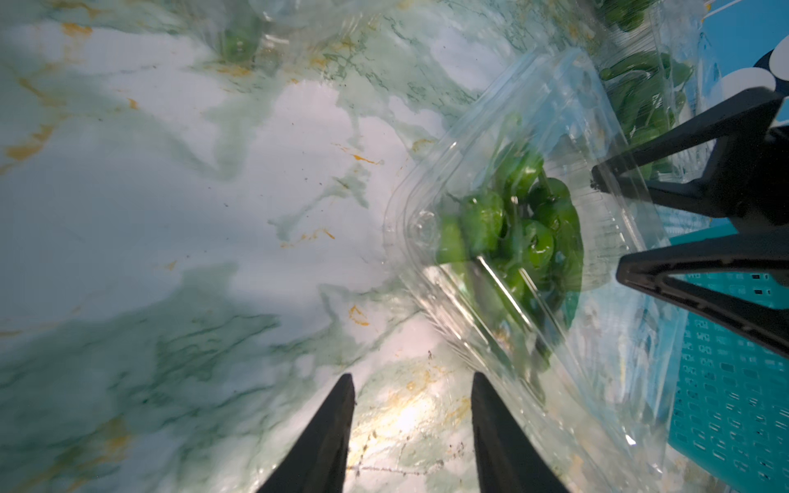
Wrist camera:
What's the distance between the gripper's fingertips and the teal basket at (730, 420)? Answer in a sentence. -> The straight-line distance between the gripper tips and the teal basket is 13.1 inches.
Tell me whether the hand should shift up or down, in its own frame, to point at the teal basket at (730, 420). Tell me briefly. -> You'd move down.
